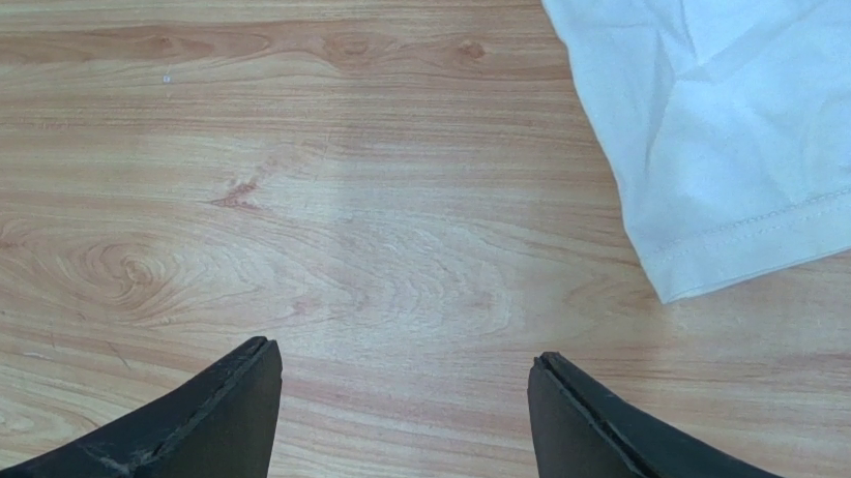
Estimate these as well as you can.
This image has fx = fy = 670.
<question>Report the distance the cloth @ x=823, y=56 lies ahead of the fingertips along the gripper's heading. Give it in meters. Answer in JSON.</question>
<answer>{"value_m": 0.101}</answer>
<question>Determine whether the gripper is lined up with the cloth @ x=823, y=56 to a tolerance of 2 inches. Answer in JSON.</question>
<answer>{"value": false}</answer>
